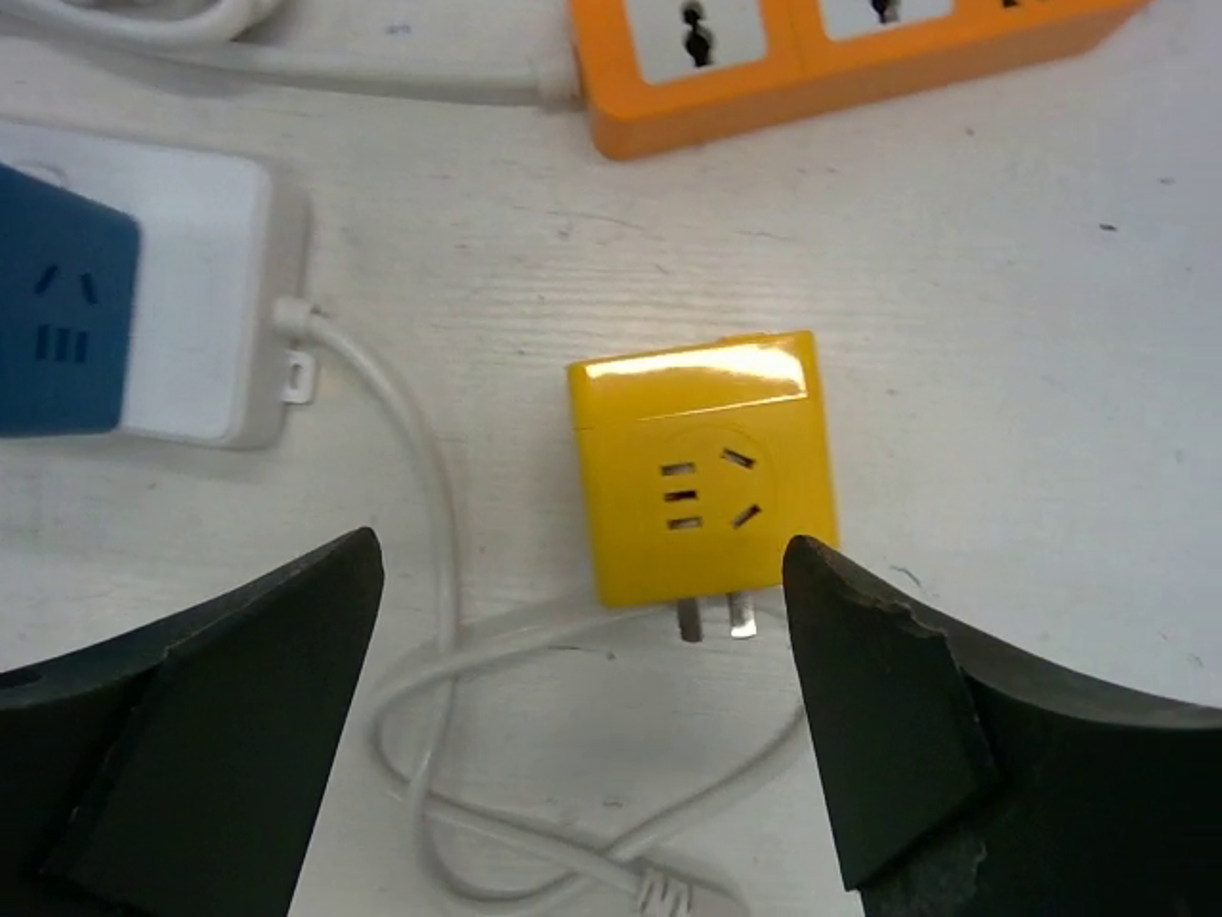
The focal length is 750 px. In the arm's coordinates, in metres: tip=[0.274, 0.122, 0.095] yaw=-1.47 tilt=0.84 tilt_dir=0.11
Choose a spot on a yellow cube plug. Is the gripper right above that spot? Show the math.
Yellow cube plug: at (701, 469)
Going straight down, the gripper lands at: (585, 535)
Error right in the image ~ 0.027 m
Error up in the image ~ 0.016 m
Image right, in the arm's axes = (cos(yaw), sin(yaw)) = (cos(-1.47), sin(-1.47)) = (0.101, -0.995)
Image up, in the arm's axes = (-sin(yaw), cos(yaw)) = (0.995, 0.101)
Move = error right * image right + error up * image up = 0.027 * (0.101, -0.995) + 0.016 * (0.995, 0.101) = (0.019, -0.025) m
New position = tip + move = (0.274, 0.122) + (0.019, -0.025) = (0.293, 0.097) m
Length of the move = sqrt(0.019**2 + (-0.025)**2) = 0.031 m
Lined up (within 0.02 m)? 0.031 >= 0.02, so no
